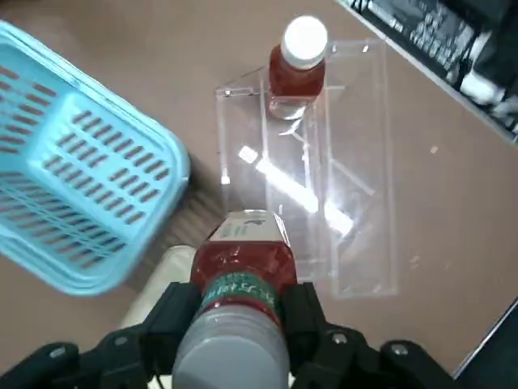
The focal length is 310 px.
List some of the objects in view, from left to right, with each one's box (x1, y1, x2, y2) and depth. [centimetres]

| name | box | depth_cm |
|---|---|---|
| blue plastic basket | [0, 22, 189, 295] | 54.6 |
| clear plastic box | [216, 40, 397, 297] | 55.1 |
| small bottle with white cap | [268, 15, 329, 120] | 28.8 |

